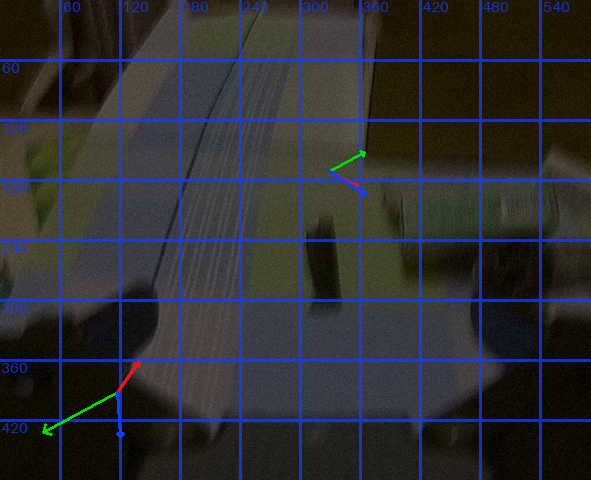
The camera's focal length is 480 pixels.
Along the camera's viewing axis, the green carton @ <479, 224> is 12.1 inches out.
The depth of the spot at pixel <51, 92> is 47.3 inches.
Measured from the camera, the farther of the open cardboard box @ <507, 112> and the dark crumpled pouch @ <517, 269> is the open cardboard box.
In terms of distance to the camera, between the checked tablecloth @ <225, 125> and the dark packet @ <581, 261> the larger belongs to the checked tablecloth.
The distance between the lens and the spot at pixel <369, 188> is 16.4 inches.
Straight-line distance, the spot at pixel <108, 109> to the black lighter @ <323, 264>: 12.3 inches.
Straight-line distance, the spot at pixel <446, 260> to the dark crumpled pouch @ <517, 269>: 2.4 inches.
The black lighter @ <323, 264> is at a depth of 13.9 inches.
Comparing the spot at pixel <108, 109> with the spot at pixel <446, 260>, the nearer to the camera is the spot at pixel <446, 260>.
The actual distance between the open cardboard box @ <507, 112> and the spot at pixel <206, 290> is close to 11.5 inches.
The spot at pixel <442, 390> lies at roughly 11.5 inches from the camera.
